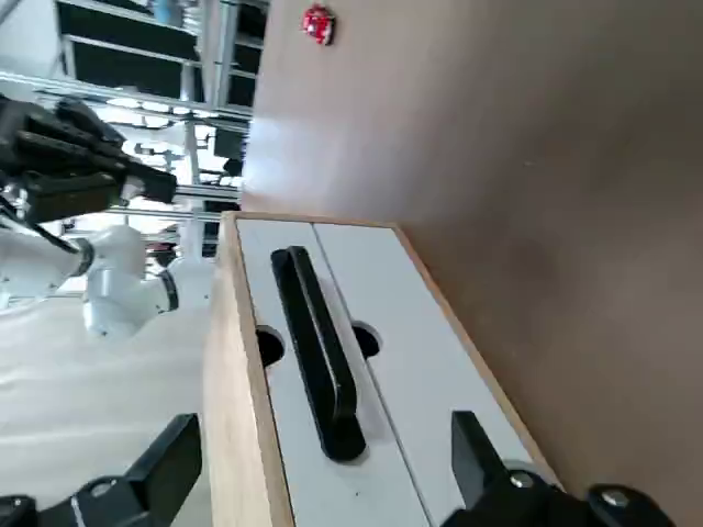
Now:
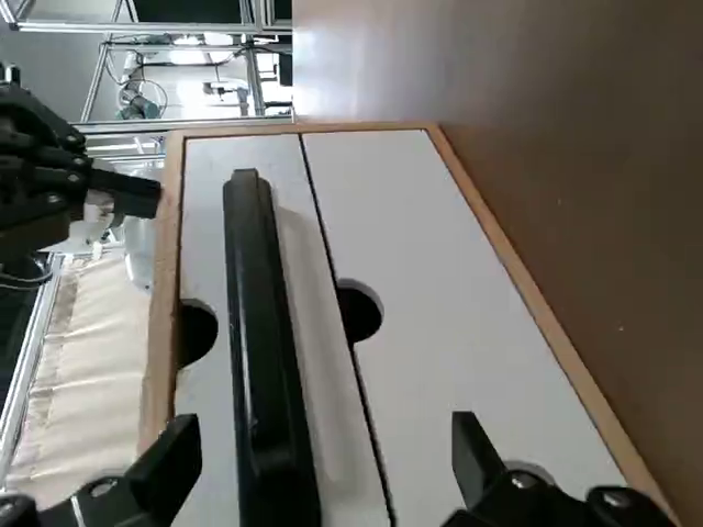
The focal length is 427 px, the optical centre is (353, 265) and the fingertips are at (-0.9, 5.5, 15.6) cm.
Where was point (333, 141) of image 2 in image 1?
[335, 230]
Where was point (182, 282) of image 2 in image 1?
[256, 314]
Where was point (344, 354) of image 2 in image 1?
[362, 362]
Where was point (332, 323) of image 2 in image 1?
[353, 344]
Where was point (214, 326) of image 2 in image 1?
[278, 343]
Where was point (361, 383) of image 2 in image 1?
[374, 379]
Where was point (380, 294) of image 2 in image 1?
[378, 331]
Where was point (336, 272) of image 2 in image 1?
[350, 316]
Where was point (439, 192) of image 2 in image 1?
[405, 271]
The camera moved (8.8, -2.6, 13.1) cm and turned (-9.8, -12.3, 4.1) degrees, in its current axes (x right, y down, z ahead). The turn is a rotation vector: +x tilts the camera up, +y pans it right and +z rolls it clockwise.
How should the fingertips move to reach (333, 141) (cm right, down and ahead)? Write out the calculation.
Same point in image 1: (335, 230)
Lens distortion: small
Without the rotation = (335, 230) rotated by (9.8, 12.3, -4.1) degrees = (423, 152)
Parallax in x = 423 - 333 = 90 px
Pixels from centre = 423 - 353 = 70 px
Depth = (focal length * move right - pixels from centre * move ahead) / parallax = (427 * 8.8 - 70 * 13.1) / 90 = (3757.6 - 917) / 90 = 2840.6 / 90 = 31.6 cm
Right of the camera = (x - centre x) * depth / focal length = (333 - 353) * 31.6 / 427 = -1.5 cm
Down from the camera = (y - centre y) * depth / focal length = (141 - 265) * 31.6 / 427 = -9.2 cm
From the fingertips = (right, down, depth) - fingertips = (-1.5, -9.2, 31.6) - (-0.9, 5.5, 15.6) = (-0.6, -14.7, 16.0) cm
Between the fingers? no
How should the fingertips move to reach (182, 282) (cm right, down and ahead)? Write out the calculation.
Same point in image 1: (256, 314)
Lens distortion: small
Without the rotation = (256, 314) rotated by (9.8, 12.3, -4.1) degrees = (351, 244)
Parallax in x = 351 - 182 = 169 px
Pixels from centre = 351 - 353 = -2 px
Depth = (focal length * move right - pixels from centre * move ahead) / parallax = (427 * 8.8 - (-2) * 13.1) / 169 = (3757.6 - (-26.2)) / 169 = 3783.8 / 169 = 22.4 cm
Right of the camera = (x - centre x) * depth / focal length = (182 - 353) * 22.4 / 427 = -9.0 cm
Down from the camera = (y - centre y) * depth / focal length = (282 - 265) * 22.4 / 427 = 0.9 cm
From the fingertips = (right, down, depth) - fingertips = (-9.0, 0.9, 22.4) - (-0.9, 5.5, 15.6) = (-8.1, -4.6, 6.8) cm
Between the fingers? no
